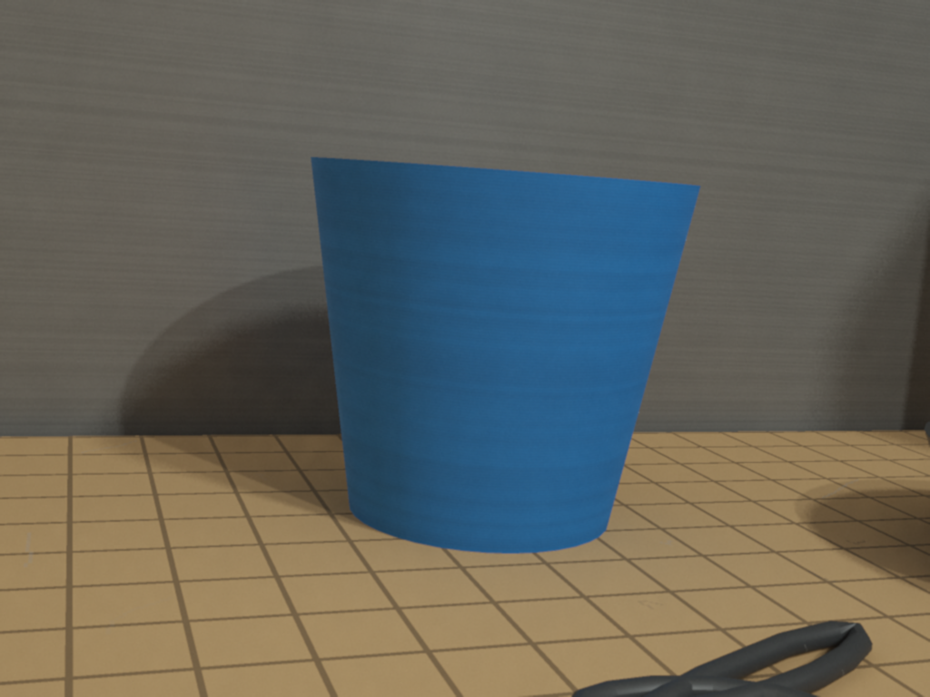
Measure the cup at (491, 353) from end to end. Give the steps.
Actual size ≈ 7.9 cm
Edges: (477, 551), (505, 170)
Size in the image = √((505 − 477)² + (551 − 170)²) = 382 px
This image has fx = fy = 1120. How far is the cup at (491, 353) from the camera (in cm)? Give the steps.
Depth = focal length × actual size ÷ size in the image = 1120 × 7.9 ÷ 382 = 23.2 cm
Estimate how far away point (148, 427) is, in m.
0.319
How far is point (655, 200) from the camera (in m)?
0.219
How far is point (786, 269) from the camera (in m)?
0.380
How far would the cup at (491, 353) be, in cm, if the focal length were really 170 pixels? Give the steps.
Depth = focal length × actual size ÷ size in the image = 170 × 7.9 ÷ 382 = 3.5 cm
